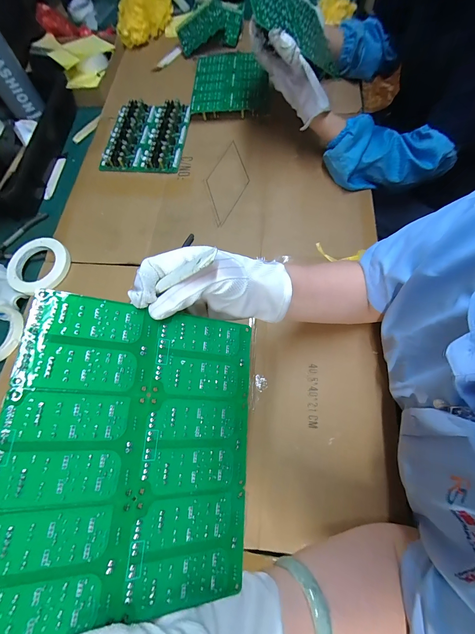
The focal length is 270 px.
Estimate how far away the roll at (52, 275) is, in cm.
49.9
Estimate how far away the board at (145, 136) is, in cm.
60.3
